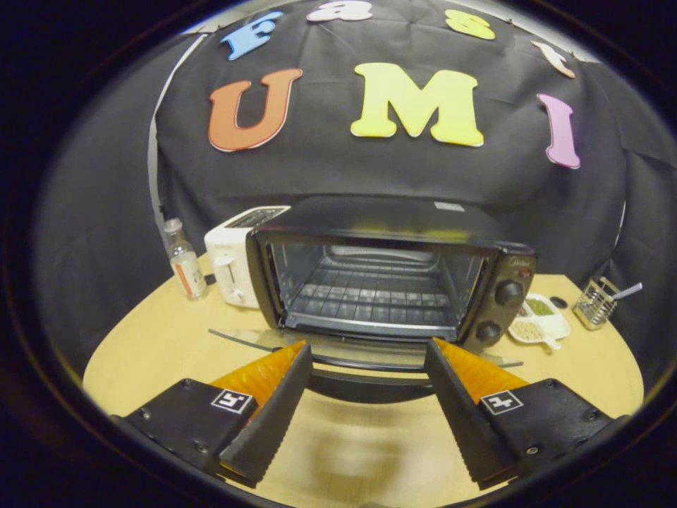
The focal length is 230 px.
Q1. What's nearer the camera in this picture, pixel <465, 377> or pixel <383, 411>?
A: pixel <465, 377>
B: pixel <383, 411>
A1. A

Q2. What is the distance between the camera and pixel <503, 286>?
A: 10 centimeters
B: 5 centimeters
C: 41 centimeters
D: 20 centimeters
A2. D

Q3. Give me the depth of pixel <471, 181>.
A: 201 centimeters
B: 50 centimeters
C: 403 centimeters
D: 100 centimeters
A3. B

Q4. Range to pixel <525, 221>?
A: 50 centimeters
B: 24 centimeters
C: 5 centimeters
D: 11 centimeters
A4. A

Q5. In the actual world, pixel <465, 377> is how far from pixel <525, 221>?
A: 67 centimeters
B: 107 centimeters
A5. A

